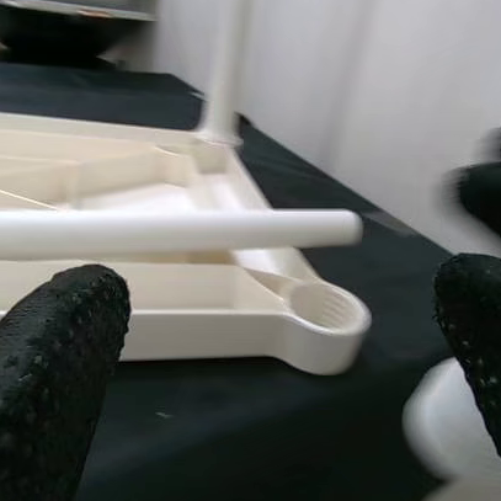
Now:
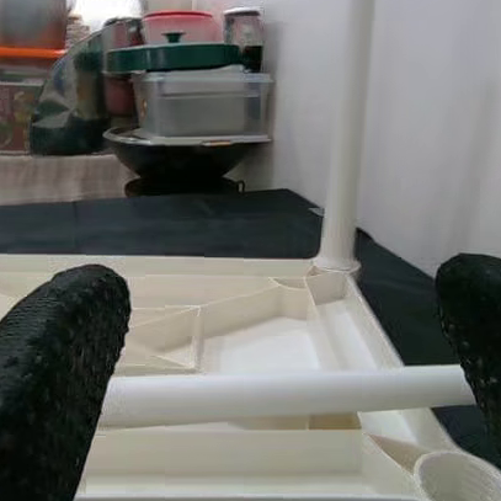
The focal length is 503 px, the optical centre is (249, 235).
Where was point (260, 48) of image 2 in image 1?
out of view
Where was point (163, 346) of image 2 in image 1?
[39, 199]
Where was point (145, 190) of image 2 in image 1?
[11, 58]
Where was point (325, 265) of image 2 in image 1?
[207, 137]
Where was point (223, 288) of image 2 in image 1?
[101, 150]
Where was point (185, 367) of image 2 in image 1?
[61, 209]
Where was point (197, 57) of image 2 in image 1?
out of view
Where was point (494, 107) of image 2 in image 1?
out of view
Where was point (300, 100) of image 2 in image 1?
out of view
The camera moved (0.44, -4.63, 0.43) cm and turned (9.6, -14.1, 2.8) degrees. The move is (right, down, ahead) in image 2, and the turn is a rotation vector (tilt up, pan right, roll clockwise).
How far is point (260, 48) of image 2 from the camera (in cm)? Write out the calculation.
Same point in image 1: out of view, so can't triangulate
Estimated depth ≈ 99.0 cm
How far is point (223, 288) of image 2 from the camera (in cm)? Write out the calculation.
Same point in image 1: (101, 150)
Lens distortion: small
Without the rotation = (101, 150) rotated by (-9.6, 14.1, -2.8) degrees = (228, 241)
Disparity in y = 241 - 288 = -47 px
Pixels from centre = 241 - 235 = 6 px
Depth = (focal length · move down - pixels from centre · move ahead) / disparity = (503 · (-4.63) - 6 · 0.43) / (-47) = (-2328.89 - 2.58) / (-47) = -2331.47 / (-47) = 49.6 cm
